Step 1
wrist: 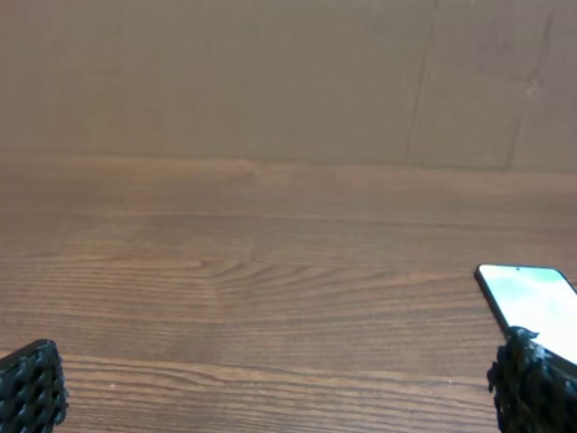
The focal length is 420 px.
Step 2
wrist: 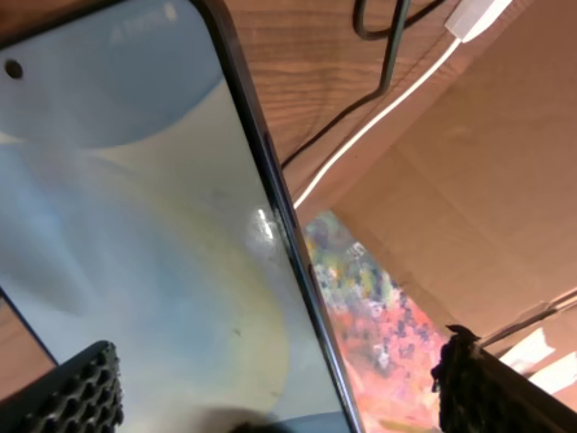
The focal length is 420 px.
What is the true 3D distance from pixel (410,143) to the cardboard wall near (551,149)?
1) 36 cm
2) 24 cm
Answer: 2
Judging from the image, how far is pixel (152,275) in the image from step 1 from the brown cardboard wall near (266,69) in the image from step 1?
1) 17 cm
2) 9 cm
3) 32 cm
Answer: 3
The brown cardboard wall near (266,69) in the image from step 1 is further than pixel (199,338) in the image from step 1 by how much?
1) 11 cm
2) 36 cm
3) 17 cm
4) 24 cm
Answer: 4
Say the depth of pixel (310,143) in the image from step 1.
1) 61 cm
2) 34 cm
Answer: 1
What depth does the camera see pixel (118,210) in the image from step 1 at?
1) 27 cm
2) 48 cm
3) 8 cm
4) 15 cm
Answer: 2
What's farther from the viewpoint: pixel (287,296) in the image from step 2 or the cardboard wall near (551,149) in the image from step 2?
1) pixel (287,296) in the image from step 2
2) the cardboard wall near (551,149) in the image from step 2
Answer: 2
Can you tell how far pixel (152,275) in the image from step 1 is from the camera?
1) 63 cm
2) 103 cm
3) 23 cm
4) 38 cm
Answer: 4
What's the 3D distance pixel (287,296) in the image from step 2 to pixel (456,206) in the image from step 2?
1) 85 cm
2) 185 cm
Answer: 1
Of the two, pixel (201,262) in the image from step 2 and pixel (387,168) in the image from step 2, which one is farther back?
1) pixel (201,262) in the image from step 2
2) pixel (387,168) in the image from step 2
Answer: 2
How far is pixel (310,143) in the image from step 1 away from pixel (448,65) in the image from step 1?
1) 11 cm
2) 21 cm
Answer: 2
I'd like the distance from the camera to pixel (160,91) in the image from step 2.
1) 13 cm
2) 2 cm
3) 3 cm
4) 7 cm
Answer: 4
